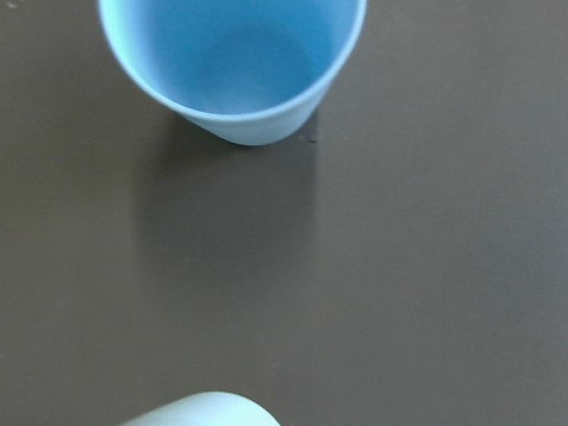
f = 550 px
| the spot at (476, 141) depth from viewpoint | 9.3 in |
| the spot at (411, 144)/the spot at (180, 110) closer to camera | the spot at (180, 110) |
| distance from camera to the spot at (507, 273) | 9.1 in |
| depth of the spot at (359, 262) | 9.2 in |
